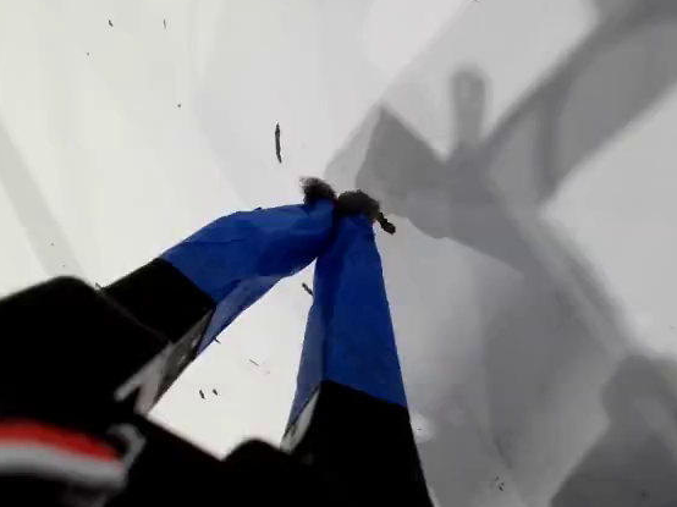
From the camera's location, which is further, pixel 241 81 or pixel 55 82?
pixel 55 82

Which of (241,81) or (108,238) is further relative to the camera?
(108,238)

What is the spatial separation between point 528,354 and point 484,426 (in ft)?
0.091

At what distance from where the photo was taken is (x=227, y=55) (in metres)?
0.192

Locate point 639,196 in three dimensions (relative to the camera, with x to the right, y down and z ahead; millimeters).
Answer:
(62, -12, 127)

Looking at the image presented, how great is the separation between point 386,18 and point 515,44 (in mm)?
34

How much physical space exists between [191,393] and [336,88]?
157 millimetres

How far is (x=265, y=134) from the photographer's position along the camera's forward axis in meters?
0.190

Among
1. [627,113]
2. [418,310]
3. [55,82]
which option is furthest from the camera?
[55,82]

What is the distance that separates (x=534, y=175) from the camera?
0.457 feet

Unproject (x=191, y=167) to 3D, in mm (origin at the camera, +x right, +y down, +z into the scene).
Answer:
(-54, -32, 221)

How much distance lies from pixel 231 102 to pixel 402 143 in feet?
0.221

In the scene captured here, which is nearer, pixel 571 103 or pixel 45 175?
pixel 571 103

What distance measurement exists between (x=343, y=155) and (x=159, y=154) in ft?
0.308

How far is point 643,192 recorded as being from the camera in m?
0.126

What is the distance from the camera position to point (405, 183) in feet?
0.531

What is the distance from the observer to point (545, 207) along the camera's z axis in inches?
5.50

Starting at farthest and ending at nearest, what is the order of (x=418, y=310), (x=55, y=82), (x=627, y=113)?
(x=55, y=82) > (x=418, y=310) > (x=627, y=113)

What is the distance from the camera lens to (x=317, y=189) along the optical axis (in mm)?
180

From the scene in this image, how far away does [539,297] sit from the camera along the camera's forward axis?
147 mm

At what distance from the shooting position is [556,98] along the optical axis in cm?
13.2

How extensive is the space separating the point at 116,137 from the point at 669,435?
0.718 feet

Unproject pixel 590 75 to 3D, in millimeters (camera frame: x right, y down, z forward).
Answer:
(52, -37, 127)
